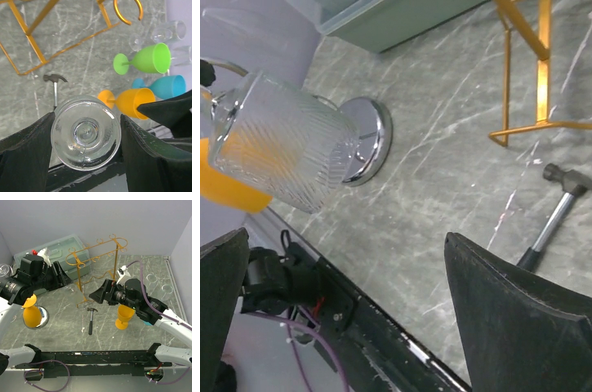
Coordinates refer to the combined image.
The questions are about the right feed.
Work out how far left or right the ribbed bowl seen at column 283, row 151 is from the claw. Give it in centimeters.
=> left 4 cm
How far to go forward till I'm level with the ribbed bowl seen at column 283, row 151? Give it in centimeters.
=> 7 cm
